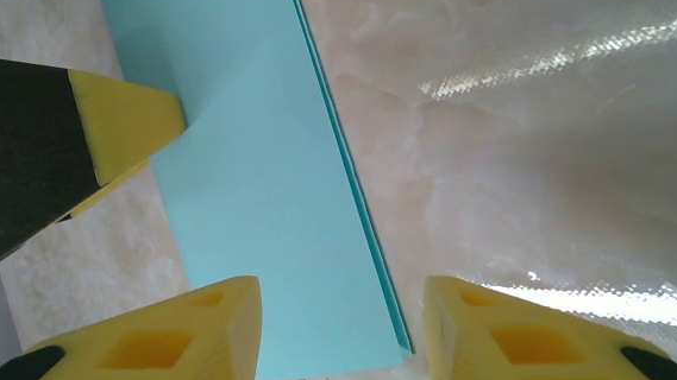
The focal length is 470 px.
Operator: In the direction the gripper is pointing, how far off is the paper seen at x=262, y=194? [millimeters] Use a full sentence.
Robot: For the fingertips to be even with the paper, the arm must advance 87 mm.
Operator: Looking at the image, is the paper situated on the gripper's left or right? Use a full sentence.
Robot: The paper is positioned to the gripper's left.
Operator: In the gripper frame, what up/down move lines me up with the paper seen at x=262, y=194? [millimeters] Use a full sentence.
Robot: The gripper's vertical error to the paper seen at x=262, y=194, expressed in its own frame, is 35 mm down.
